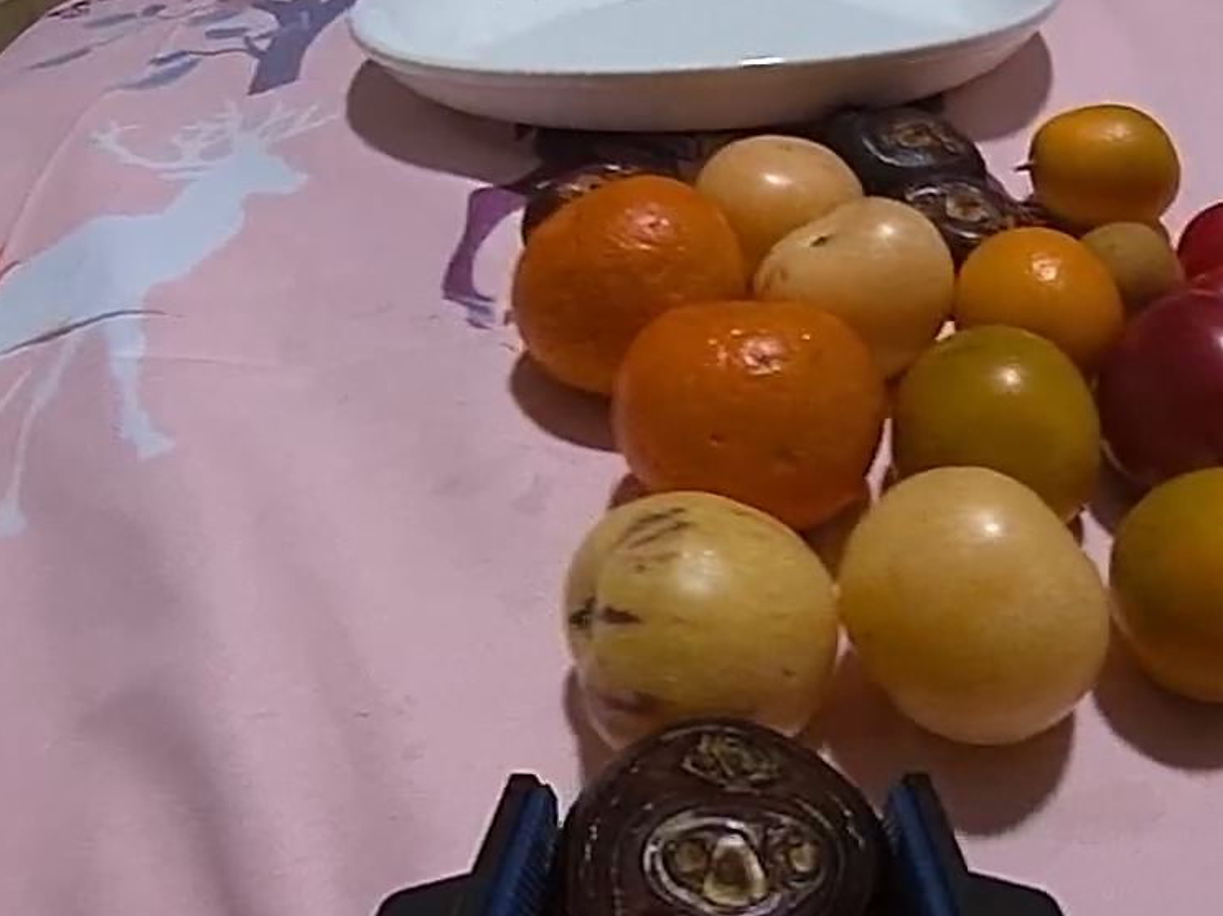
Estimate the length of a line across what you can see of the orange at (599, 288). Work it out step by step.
True size ≈ 4.7 cm
Endpoints: (522, 345), (715, 204)
Apparent size = √((715 − 522)² + (345 − 204)²) = 239 px
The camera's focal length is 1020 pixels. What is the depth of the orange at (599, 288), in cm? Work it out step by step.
Depth = focal length × true size / apparent size = 1020 × 4.7 / 239 = 20.1 cm
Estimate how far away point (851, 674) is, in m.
0.159
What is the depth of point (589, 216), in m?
0.189
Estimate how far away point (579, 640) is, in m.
0.140
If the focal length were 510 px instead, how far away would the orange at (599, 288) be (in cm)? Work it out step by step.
Depth = focal length × true size / apparent size = 510 × 4.7 / 239 = 10.0 cm
